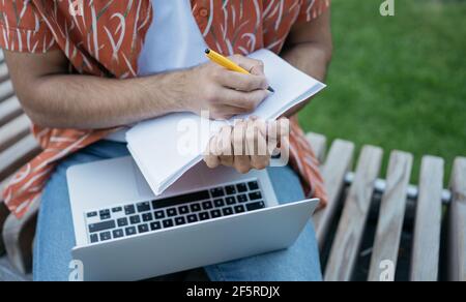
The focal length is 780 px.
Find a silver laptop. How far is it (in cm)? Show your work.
Position in the image: (175, 219)
Endpoints: (74, 221), (312, 213)
Apparent size = sqrt((312 - 74)^2 + (221 - 213)^2) = 238 px
Real size ≈ 32.8 cm
Distance = focal length * real size / apparent size = 780 * 32.8 / 238 = 107.5 cm
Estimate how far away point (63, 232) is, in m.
1.122
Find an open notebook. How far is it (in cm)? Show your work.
Position in the image: (195, 132)
Endpoints: (137, 163), (304, 74)
Apparent size = sqrt((304 - 137)^2 + (163 - 74)^2) = 189 px
Real size ≈ 25.4 cm
Distance = focal length * real size / apparent size = 780 * 25.4 / 189 = 104.8 cm
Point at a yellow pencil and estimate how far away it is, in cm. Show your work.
Position in the image: (228, 64)
Endpoints: (205, 51), (274, 91)
Apparent size = sqrt((274 - 205)^2 + (91 - 51)^2) = 80 px
Real size ≈ 10.3 cm
Distance = focal length * real size / apparent size = 780 * 10.3 / 80 = 100.4 cm
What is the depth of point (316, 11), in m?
1.187
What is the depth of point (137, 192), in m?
1.108
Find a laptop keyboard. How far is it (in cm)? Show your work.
Position in the image: (172, 211)
Endpoints: (87, 228), (261, 192)
Apparent size = sqrt((261 - 87)^2 + (228 - 192)^2) = 178 px
Real size ≈ 24.8 cm
Distance = focal length * real size / apparent size = 780 * 24.8 / 178 = 108.7 cm
